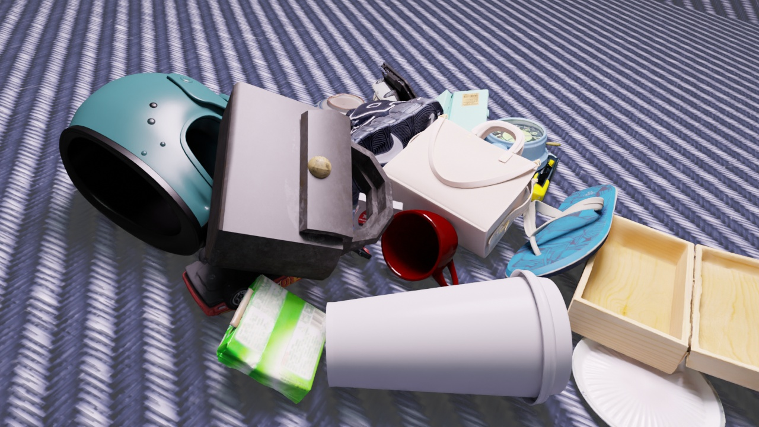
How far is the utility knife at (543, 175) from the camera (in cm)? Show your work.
Edge pixels: (552, 154), (533, 200)
Real span across the line of sight ≈ 8.5 cm
Apparent span = √((552 - 533)² + (200 - 154)²) = 50 px
Focal length ≈ 540 px
Depth = focal length · real span / apparent span = 540 · 8.5 / 50 = 91.8 cm
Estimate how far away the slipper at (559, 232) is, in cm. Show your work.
Edge pixels: (507, 276), (599, 185)
Real span across the line of sight ≈ 18.0 cm
Apparent span = √((599 - 507)² + (276 - 185)²) = 129 px
Depth = focal length · real span / apparent span = 540 · 18.0 / 129 = 75.3 cm
